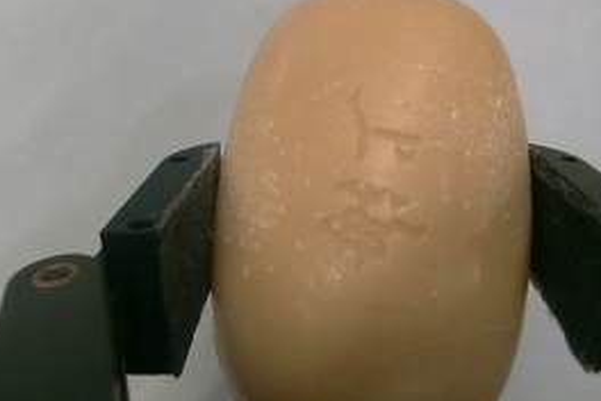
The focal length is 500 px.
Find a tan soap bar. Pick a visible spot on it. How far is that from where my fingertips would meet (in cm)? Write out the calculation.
Where the fingertips would meet: pixel (359, 170), depth ≈ 10.8 cm
Tan soap bar: pixel (374, 206), depth ≈ 7.4 cm
Ahead = object depth − fingertip depth = 7.4 − 10.8 = -3.4 cm
Right of the fingertips ≈ 0.1 cm
Down from the fingertips ≈ 0.7 cm
Distance = √(ahead² + right² + down²) = √((-3.4)² + 0.1² + 0.7²) = 3.5 cm
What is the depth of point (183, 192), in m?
0.080
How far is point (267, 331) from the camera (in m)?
0.076
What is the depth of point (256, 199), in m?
0.081
